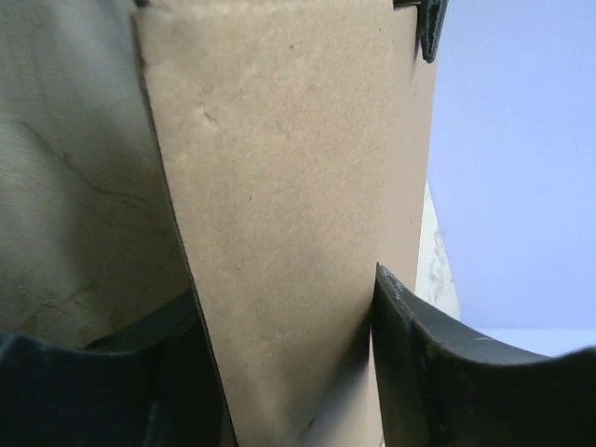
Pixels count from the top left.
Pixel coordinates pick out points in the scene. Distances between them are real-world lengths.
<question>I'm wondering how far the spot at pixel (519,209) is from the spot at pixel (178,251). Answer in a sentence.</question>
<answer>The Euclidean distance from the spot at pixel (178,251) to the spot at pixel (519,209) measures 685 millimeters.</answer>
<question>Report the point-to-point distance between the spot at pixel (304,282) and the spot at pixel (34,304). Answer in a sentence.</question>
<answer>The spot at pixel (304,282) and the spot at pixel (34,304) are 116 millimeters apart.</answer>
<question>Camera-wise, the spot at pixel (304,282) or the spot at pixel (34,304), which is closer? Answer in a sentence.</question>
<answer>Between the spot at pixel (304,282) and the spot at pixel (34,304), the lens is nearest to the spot at pixel (304,282).</answer>
